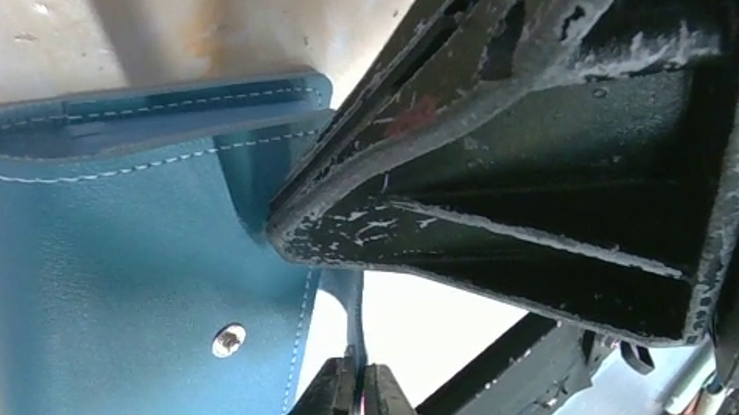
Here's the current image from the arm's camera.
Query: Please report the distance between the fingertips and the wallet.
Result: ~0.048 metres
